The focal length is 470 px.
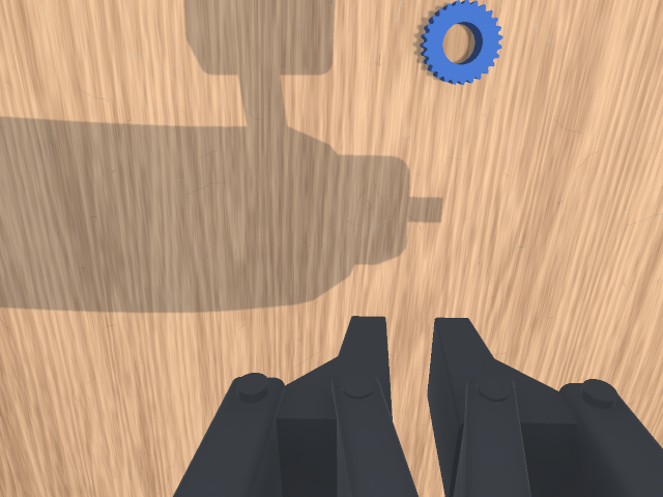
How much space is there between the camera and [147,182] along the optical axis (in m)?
0.199

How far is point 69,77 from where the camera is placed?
0.608 ft

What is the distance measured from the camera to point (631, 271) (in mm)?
195

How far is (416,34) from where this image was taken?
0.168 metres

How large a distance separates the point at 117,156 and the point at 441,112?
13.0cm

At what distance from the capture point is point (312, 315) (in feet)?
0.710

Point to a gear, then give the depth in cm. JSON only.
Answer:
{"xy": [482, 41], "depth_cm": 15.6}

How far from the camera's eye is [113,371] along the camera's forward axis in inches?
9.38

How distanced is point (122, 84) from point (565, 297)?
0.659 ft

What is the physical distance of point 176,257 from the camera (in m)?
0.211

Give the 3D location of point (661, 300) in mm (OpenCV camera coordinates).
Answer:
(144, 23, 199)

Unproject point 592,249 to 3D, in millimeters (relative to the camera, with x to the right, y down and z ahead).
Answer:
(110, 0, 193)

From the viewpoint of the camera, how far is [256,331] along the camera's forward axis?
223 millimetres

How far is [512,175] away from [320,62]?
0.086 m
